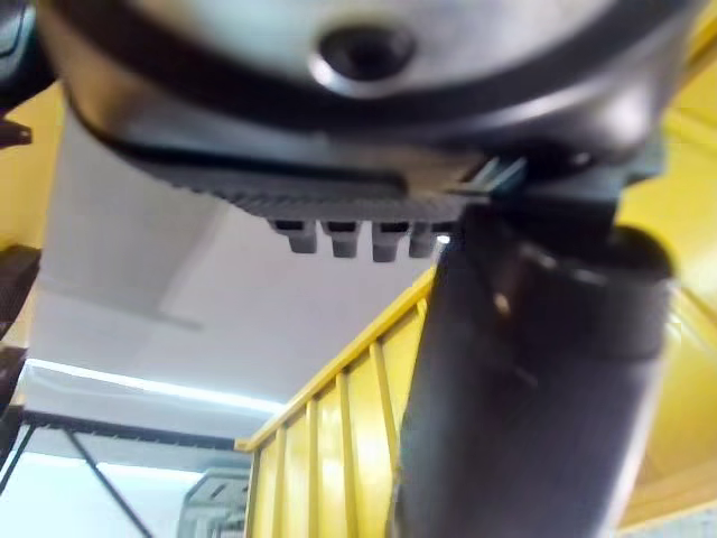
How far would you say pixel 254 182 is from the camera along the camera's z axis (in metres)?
0.048

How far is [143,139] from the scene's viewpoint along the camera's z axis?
0.136 ft

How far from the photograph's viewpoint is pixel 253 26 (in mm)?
36

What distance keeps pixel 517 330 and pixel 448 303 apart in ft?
0.038

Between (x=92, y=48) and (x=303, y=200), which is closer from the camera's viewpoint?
(x=92, y=48)

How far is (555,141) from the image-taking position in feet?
0.134

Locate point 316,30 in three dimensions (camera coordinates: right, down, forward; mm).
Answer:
(-6, -28, 36)

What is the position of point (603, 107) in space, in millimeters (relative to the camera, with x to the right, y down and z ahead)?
(26, -20, 37)

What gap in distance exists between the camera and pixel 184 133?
0.041 m

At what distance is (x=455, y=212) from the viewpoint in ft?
0.204

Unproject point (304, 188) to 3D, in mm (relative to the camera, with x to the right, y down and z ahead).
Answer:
(-10, -15, 50)

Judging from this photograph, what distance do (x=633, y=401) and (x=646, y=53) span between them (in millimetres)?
40

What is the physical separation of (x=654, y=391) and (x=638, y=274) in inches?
0.62

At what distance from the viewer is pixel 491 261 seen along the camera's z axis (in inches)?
1.90

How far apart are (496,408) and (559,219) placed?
0.029m

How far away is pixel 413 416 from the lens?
0.061 meters

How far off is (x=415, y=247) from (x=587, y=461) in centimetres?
10.4

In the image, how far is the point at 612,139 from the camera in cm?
4.1
